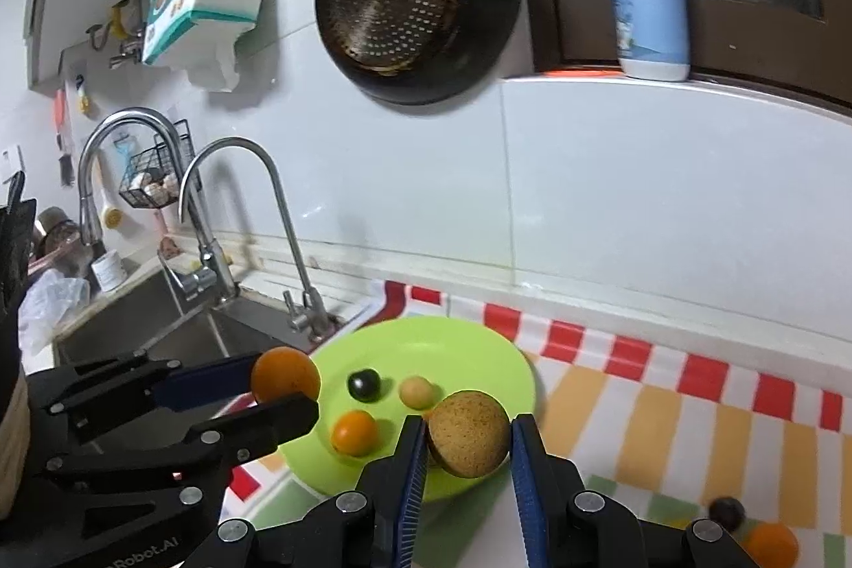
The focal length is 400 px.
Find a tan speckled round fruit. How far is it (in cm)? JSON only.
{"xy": [468, 424], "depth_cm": 10.9}
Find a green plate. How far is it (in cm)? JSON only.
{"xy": [457, 354], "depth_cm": 36.9}
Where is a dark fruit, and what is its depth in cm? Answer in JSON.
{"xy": [363, 383], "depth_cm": 32.3}
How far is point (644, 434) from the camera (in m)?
0.28
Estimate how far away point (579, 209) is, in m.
0.33
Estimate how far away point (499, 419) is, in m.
0.11
